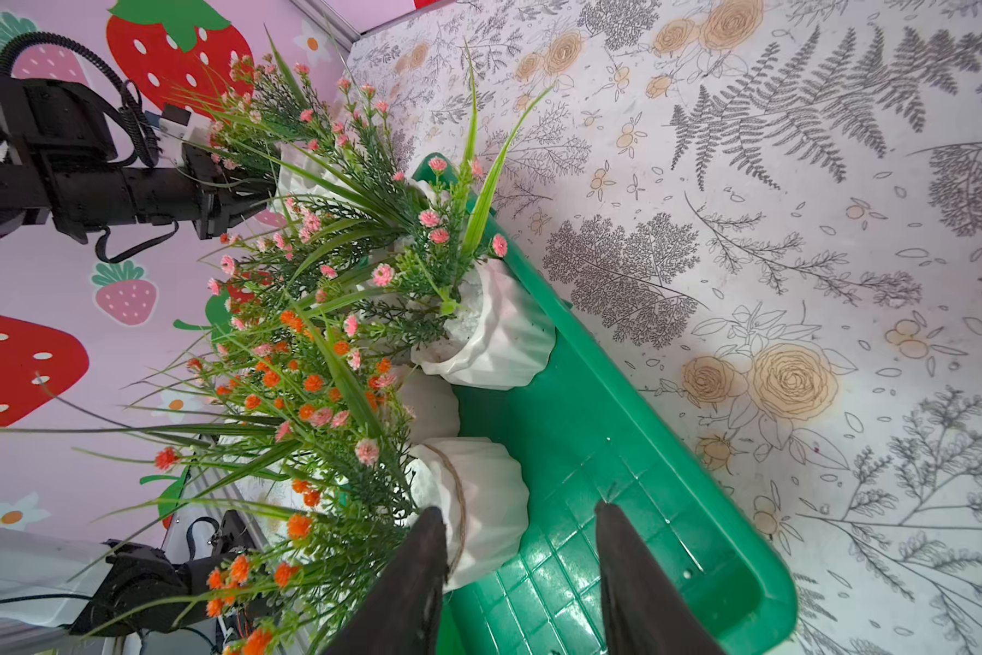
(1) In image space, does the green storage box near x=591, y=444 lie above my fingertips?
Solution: Yes.
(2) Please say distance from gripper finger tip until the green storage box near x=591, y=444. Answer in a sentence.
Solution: The straight-line distance between the gripper tips and the green storage box near x=591, y=444 is 172mm.
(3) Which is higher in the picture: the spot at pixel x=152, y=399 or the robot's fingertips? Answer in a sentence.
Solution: The spot at pixel x=152, y=399 is higher in the picture.
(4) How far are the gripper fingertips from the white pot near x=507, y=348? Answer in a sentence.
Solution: The gap from the gripper tips to the white pot near x=507, y=348 is around 154mm.
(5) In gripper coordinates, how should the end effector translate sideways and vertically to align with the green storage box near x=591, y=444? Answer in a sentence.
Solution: The sideways and vertical offset from the gripper's axis to the green storage box near x=591, y=444 is 50mm right and 99mm down.
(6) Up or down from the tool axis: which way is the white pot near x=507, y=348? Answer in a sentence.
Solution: In the gripper frame, the vertical direction toward the white pot near x=507, y=348 is down.
